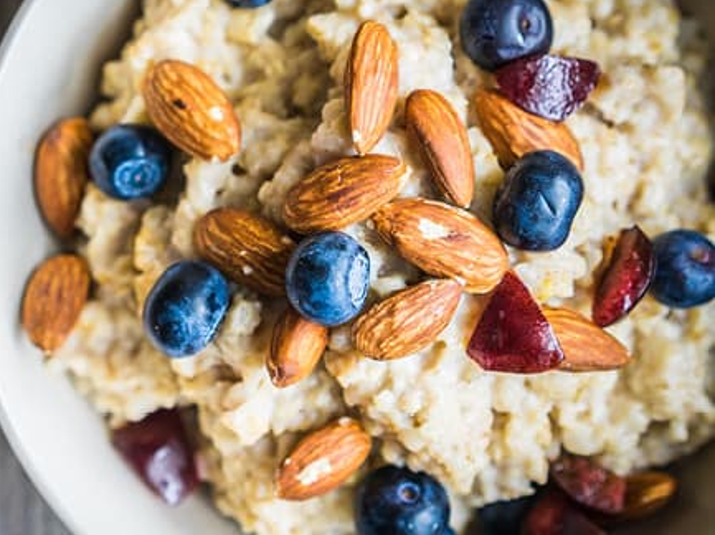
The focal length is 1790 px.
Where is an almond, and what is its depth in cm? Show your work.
Pixel: (445, 241)
Endpoints: (378, 210), (506, 271)
Apparent size = √((506 - 378)² + (271 - 210)²) = 142 px
True size ≈ 2.3 cm
Distance = focal length × true size / apparent size = 1790 × 2.3 / 142 = 29.0 cm
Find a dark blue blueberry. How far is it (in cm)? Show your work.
Pixel: (537, 202)
Endpoints: (516, 246), (560, 154)
Apparent size = √((560 - 516)² + (246 - 154)²) = 102 px
True size ≈ 1.6 cm
Distance = focal length × true size / apparent size = 1790 × 1.6 / 102 = 28.1 cm
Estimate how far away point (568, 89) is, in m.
0.299
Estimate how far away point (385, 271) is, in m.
0.294
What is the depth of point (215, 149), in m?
0.301
